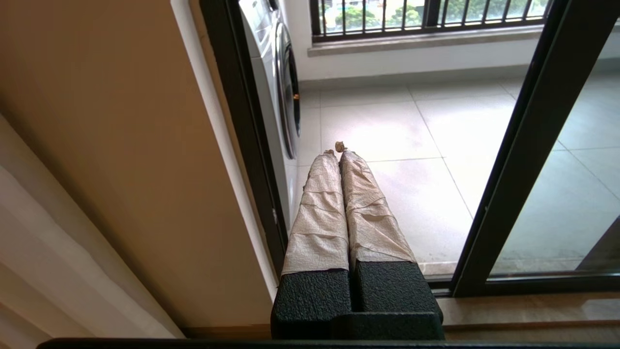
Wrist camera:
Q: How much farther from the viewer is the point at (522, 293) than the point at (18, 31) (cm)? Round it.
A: 64 centimetres
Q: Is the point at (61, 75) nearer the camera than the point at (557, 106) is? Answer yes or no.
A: yes
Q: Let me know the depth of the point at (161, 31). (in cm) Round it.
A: 39 centimetres
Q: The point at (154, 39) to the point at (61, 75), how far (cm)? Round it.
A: 16 centimetres
